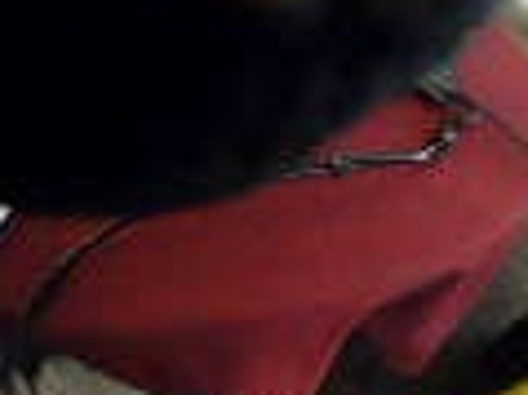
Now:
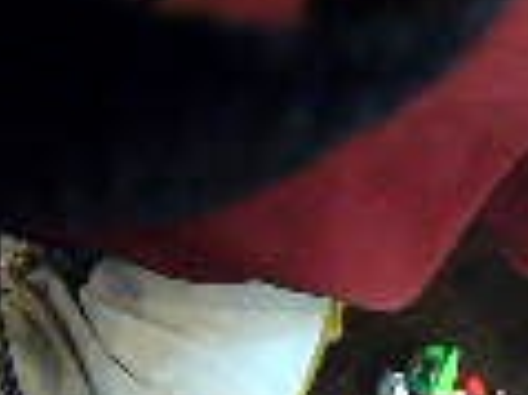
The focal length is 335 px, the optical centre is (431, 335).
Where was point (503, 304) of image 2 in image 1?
[398, 394]
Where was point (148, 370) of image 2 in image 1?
out of view
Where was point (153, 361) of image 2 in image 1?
out of view
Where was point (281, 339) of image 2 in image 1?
out of view
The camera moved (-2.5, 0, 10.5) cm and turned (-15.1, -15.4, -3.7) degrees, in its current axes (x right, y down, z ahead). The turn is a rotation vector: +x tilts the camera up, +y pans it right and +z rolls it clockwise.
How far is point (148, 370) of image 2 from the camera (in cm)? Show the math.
Match in image 1: out of view, so can't triangulate
Depth ~ 20.3 cm
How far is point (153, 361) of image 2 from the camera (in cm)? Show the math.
Match in image 1: out of view, so can't triangulate
Depth ~ 20.4 cm
